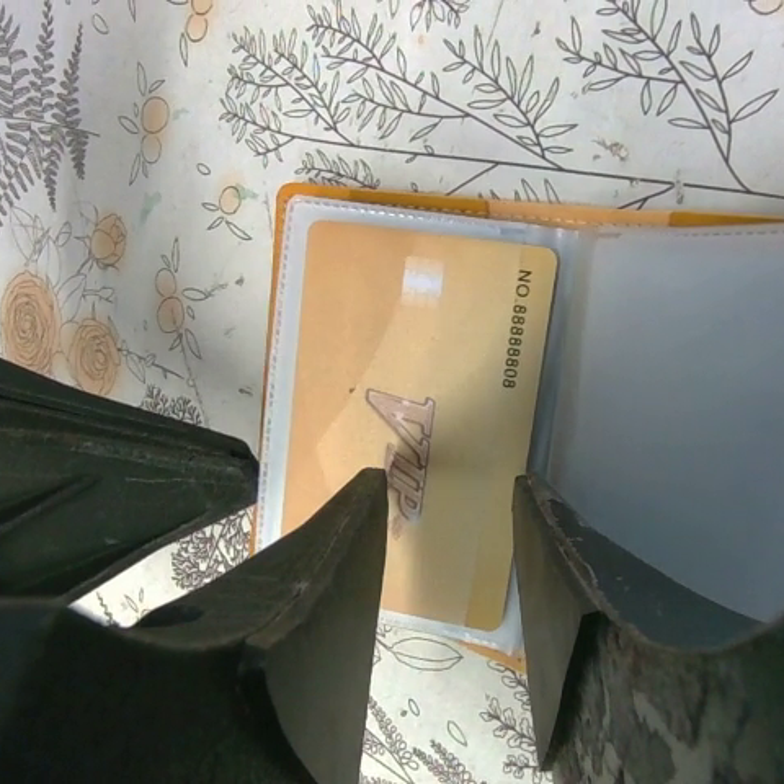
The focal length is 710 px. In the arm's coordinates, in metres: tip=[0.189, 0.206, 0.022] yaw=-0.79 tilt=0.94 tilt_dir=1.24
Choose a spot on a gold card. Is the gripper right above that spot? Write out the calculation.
Gold card: at (423, 302)
Spot straight below the gripper: (461, 483)
Offset right in the picture ≈ -0.007 m
Offset up in the picture ≈ 0.039 m
Picture right, in the arm's axes = (cos(yaw), sin(yaw)) = (cos(-0.79), sin(-0.79)) = (0.704, -0.710)
Picture up, in the arm's axes = (-sin(yaw), cos(yaw)) = (0.710, 0.704)
Move = offset right × picture right + offset up × picture up = -0.007 × (0.704, -0.710) + 0.039 × (0.710, 0.704) = (0.023, 0.032) m
New position = tip + move = (0.189, 0.206) + (0.023, 0.032) = (0.212, 0.238) m
Distance to move = √(0.023² + 0.032²) = 0.039 m
Lined up (within 0.02 m)? 0.039 ≥ 0.02, so no
